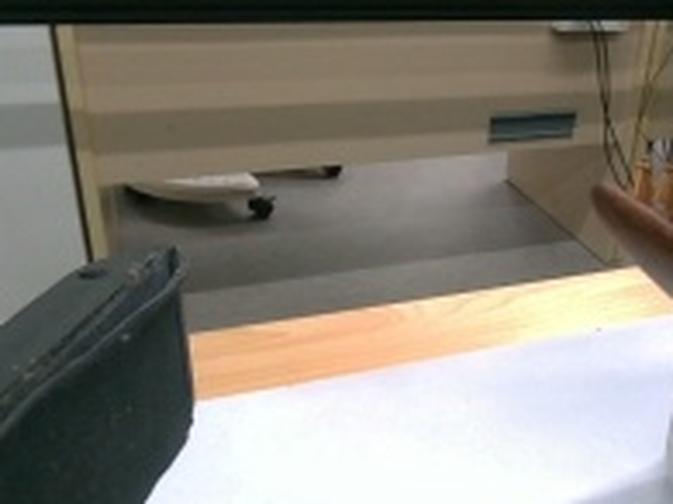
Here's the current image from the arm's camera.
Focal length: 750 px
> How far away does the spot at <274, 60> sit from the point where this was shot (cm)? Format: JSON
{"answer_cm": 139.6}
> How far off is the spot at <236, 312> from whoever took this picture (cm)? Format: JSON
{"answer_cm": 163.7}
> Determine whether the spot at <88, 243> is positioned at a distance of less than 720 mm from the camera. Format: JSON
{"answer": false}
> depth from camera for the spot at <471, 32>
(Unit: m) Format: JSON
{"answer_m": 1.449}
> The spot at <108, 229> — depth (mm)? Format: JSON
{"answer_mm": 1531}
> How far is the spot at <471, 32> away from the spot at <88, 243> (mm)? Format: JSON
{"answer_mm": 825}
